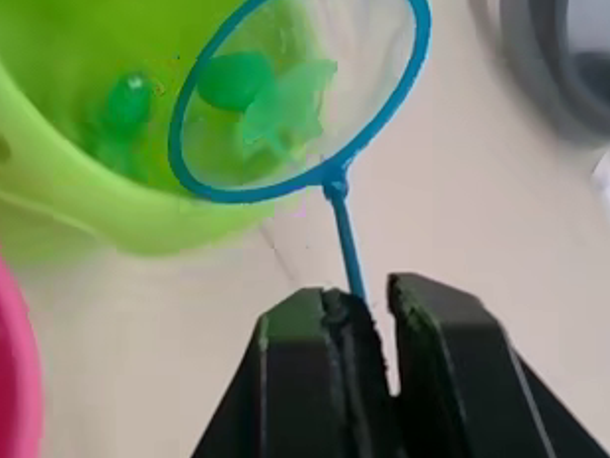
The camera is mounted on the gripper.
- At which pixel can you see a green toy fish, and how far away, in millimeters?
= [273, 97], 198 mm
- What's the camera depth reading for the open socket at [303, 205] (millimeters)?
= open socket not found
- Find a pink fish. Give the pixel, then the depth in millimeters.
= not in frame
